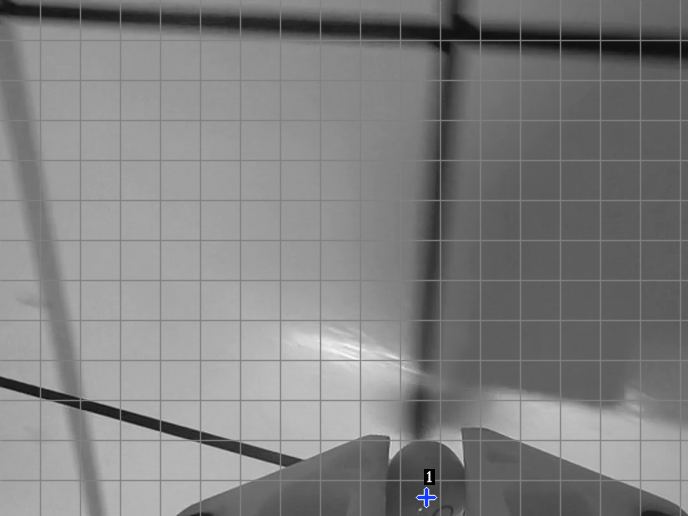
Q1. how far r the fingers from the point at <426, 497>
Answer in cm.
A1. 0.6 cm

